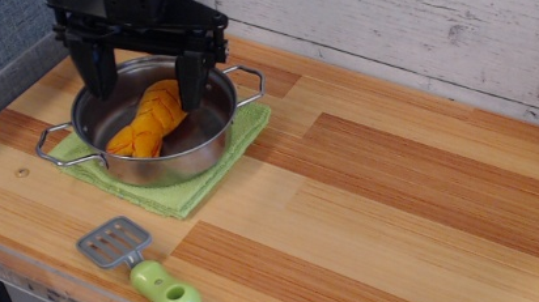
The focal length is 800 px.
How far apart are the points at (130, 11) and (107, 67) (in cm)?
6.6
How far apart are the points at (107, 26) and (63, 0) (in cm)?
2.8
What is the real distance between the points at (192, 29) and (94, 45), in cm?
5.7
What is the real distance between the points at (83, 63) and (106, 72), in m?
0.025
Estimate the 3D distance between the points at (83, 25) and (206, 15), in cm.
7.2
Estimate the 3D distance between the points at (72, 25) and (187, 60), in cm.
6.9
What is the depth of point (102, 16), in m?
0.440
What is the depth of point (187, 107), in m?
0.486
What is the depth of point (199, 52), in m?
0.449
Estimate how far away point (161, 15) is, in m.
0.444
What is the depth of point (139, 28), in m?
0.440
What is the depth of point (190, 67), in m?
0.457
